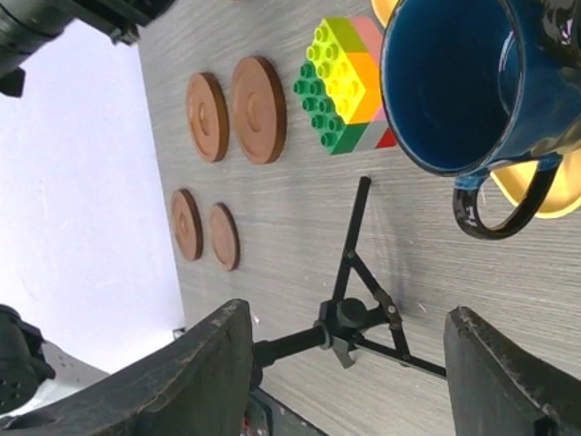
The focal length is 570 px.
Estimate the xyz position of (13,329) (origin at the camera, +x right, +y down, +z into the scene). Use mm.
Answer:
(-259, 107, 569)

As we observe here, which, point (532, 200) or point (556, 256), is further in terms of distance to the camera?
point (556, 256)

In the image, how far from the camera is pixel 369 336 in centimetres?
49.4

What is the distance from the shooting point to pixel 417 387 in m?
0.448

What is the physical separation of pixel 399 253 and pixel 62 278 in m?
0.729

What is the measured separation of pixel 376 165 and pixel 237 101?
0.795ft

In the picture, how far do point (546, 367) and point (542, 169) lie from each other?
8.33 inches

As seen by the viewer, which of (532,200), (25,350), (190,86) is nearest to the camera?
(532,200)

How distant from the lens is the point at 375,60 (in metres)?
0.367

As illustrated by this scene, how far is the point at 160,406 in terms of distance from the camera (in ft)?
0.269

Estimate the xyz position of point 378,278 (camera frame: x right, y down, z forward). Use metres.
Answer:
(0.074, 0.050, 0.471)

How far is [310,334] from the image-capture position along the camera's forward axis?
0.411 metres

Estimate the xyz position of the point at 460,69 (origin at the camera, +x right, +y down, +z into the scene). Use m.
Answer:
(0.088, -0.077, 0.290)

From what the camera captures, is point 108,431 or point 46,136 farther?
point 46,136

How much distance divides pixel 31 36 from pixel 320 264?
0.985 ft

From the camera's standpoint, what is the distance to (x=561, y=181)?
0.293 metres

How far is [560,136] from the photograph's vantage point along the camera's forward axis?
239 mm

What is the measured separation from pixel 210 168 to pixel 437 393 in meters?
0.452

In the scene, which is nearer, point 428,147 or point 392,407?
point 428,147

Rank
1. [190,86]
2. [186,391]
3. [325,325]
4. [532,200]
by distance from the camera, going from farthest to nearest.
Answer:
[190,86]
[325,325]
[532,200]
[186,391]

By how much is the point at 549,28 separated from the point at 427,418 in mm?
332

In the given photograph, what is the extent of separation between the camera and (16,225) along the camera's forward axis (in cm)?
96.3

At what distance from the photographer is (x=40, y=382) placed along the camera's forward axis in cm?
55.5
